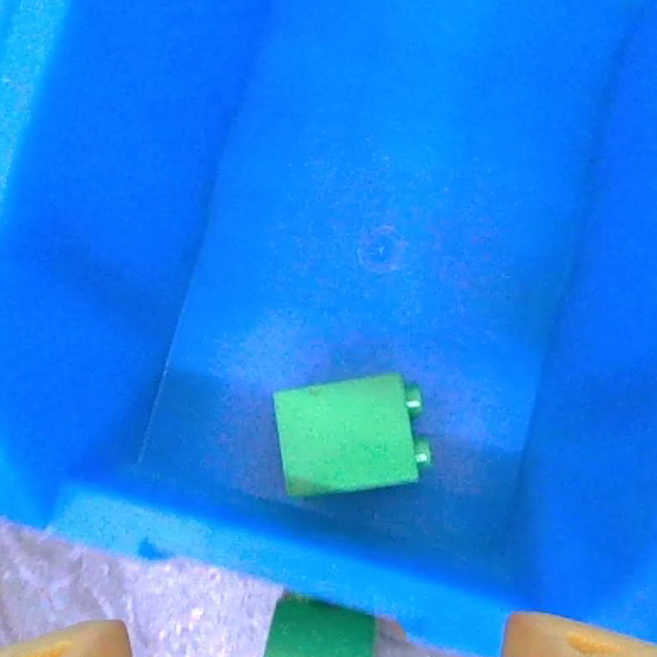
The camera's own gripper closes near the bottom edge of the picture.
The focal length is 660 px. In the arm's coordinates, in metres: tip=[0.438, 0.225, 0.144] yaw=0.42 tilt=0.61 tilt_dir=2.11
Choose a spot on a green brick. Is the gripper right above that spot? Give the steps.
Green brick: at (347, 439)
Spot straight below the gripper: (341, 587)
Offset right in the image: about 0.002 m
Offset up in the image: about 0.039 m
Image right, in the arm's axes = (cos(yaw), sin(yaw)) = (cos(0.42), sin(0.42)) = (0.913, 0.408)
Image up, in the arm's axes = (-sin(yaw), cos(yaw)) = (-0.408, 0.913)
Move = offset right * image right + offset up * image up = 0.002 * (0.913, 0.408) + 0.039 * (-0.408, 0.913) = (-0.014, 0.036) m
New position = tip + move = (0.438, 0.225) + (-0.014, 0.036) = (0.424, 0.261) m
Length of the move = sqrt((-0.014)^2 + 0.036^2) = 0.039 m
Lined up (within 0.02 m)? 0.039 >= 0.02, so no
